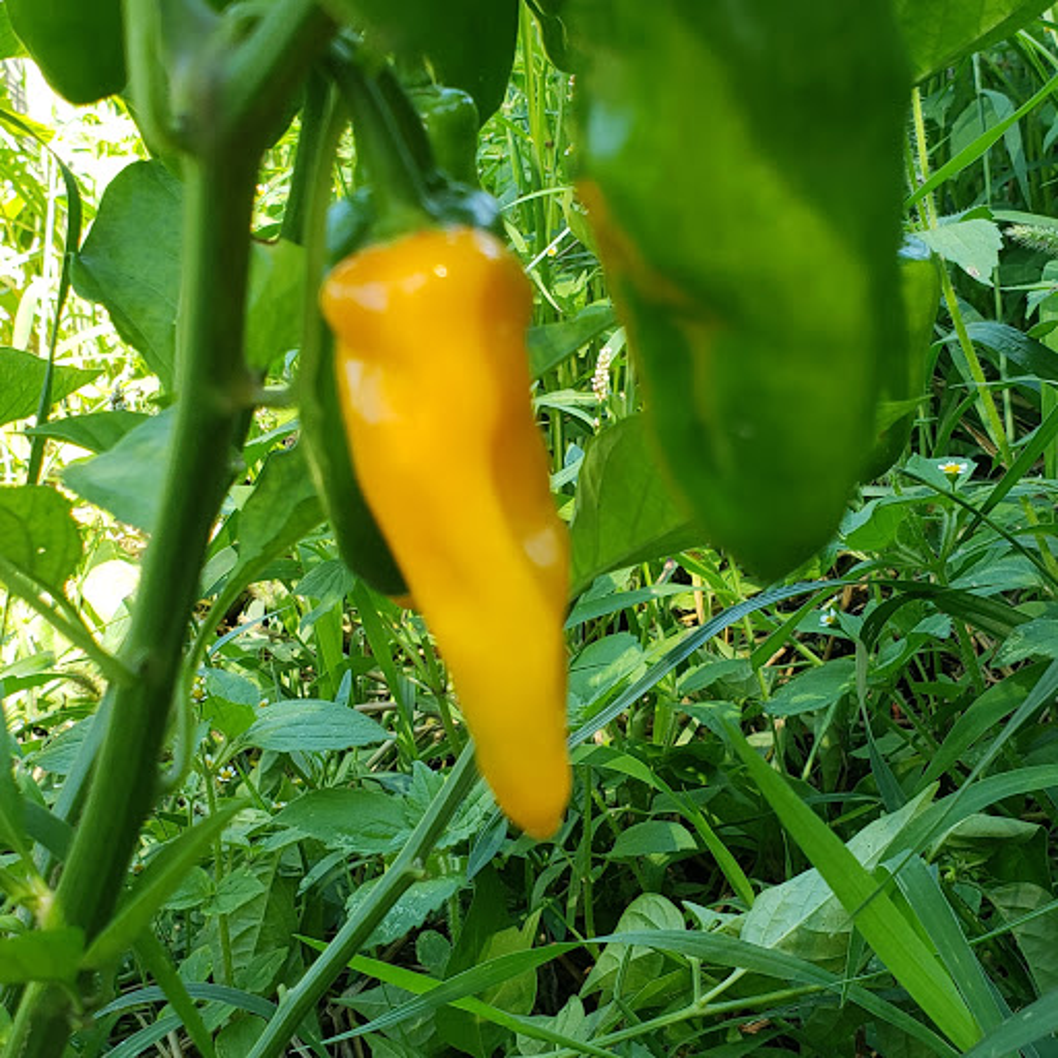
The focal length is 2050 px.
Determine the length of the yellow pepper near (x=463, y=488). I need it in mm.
Around 110mm.
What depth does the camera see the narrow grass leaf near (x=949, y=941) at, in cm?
Around 57.6cm.
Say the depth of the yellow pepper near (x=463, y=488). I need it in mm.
Around 366mm.
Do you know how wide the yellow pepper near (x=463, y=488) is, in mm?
Around 32mm.
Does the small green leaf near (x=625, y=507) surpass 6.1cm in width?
No.
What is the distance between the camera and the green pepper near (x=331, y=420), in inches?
Around 15.7in.
